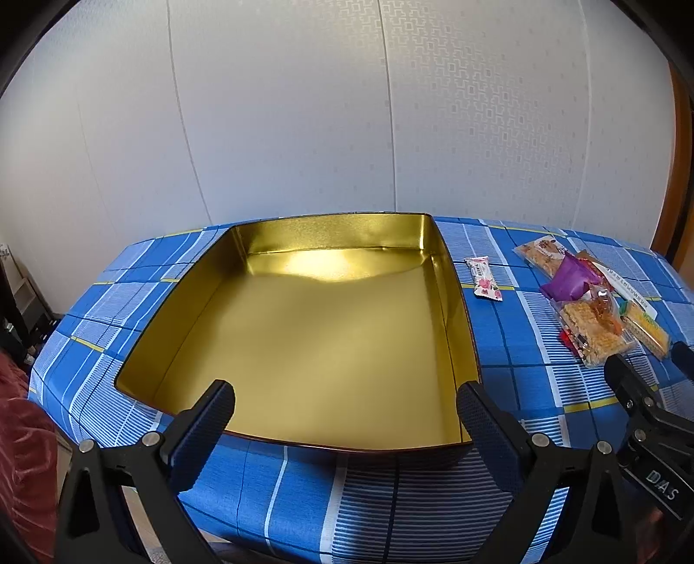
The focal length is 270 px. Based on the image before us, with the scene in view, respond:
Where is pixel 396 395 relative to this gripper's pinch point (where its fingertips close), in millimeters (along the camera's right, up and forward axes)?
(39, -36, 63)

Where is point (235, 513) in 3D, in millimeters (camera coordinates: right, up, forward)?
(-73, -141, 125)

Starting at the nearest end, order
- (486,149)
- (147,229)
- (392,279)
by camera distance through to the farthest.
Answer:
1. (392,279)
2. (486,149)
3. (147,229)

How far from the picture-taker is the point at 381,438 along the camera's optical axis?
0.552 ft

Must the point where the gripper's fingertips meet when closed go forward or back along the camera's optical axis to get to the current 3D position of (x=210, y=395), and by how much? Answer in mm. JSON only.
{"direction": "back", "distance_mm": 44}

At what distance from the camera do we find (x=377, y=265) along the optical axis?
321 mm

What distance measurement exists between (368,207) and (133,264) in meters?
0.51

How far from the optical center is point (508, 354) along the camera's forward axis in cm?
20.0

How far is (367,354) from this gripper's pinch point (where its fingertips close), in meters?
0.10

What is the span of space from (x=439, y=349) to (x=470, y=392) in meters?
0.13

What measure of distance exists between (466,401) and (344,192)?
1.394 feet

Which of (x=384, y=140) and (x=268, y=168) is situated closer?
(x=384, y=140)

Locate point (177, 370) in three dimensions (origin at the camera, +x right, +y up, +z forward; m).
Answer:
(-0.170, -0.069, 0.225)

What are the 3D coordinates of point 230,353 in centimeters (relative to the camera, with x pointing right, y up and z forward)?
(-11.1, -4.9, 23.9)

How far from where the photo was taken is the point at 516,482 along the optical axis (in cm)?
5.2

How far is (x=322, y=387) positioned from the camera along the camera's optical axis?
0.20m

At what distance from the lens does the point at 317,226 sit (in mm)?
342

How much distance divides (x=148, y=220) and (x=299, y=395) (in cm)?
62.1

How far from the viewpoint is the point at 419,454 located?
0.12 metres

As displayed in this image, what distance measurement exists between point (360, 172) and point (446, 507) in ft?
1.51

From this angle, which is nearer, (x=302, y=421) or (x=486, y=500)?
(x=486, y=500)

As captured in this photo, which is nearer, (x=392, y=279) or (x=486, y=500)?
(x=486, y=500)

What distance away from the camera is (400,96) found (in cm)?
31.9

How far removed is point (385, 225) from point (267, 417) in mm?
259

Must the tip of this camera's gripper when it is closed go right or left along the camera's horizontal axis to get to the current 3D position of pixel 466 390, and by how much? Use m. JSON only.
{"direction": "right", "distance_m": 0.049}

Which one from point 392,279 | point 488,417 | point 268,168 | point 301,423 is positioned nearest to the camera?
point 488,417

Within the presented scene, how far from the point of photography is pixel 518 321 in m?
0.23
